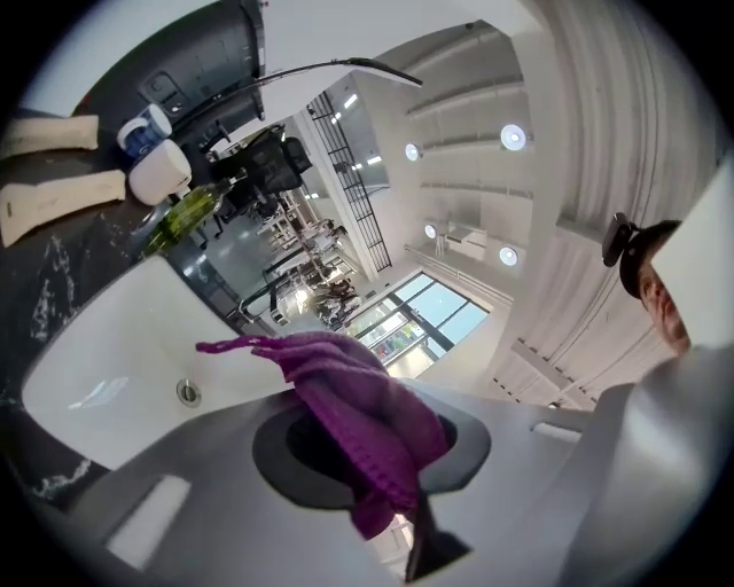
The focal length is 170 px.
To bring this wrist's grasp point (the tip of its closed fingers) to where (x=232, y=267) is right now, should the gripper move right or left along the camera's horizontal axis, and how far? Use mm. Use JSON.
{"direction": "left", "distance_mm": 1372}

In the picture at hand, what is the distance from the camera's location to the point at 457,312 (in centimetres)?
494.0

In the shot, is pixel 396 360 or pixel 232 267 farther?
pixel 396 360

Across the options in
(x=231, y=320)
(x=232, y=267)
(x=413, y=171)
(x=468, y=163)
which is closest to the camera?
(x=231, y=320)

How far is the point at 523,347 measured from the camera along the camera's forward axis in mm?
1969

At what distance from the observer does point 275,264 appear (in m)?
2.51

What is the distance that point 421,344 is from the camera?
15.617ft

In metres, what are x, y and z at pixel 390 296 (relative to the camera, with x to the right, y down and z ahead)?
(0.899, 0.131, 6.303)

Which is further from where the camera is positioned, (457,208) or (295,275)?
(457,208)

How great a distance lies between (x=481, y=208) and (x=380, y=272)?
426.8cm

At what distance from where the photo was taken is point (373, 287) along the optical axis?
260.29 inches

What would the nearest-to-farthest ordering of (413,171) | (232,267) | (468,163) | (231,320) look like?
(231,320), (232,267), (468,163), (413,171)

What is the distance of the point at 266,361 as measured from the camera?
378 millimetres

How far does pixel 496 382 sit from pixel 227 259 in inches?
201.69

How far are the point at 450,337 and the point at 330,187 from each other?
5602mm

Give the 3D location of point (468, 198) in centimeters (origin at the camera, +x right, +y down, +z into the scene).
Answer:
(299.7, -275.5, 427.5)

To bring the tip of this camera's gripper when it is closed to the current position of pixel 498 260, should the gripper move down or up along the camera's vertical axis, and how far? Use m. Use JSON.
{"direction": "up", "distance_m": 0.951}

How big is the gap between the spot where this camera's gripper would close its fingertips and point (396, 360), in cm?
504.2

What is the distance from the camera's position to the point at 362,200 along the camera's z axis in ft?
17.74

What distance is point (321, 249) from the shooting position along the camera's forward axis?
280.5 cm

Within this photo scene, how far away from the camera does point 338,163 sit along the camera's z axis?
4629mm

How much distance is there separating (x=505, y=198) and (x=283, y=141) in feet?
16.16

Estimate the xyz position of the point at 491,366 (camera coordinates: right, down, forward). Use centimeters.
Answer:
(241.0, 141.7, 275.9)

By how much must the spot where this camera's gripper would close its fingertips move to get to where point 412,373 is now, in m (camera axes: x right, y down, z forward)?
(1.223, 2.091, 4.178)

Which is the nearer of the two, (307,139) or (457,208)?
(307,139)

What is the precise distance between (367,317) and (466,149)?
5942 mm

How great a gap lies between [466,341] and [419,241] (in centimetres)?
435.1
